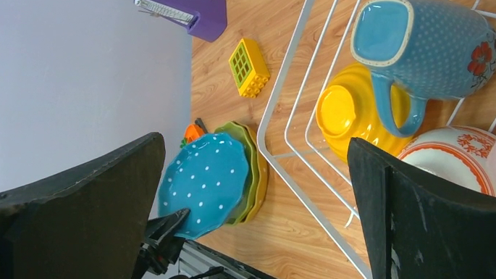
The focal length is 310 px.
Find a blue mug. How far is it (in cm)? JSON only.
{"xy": [424, 41], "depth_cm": 20.7}
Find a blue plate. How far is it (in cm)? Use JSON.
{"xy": [207, 172], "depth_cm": 56.7}
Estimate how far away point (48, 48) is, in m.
0.745
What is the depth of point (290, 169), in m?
0.493
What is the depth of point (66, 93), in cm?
74.8
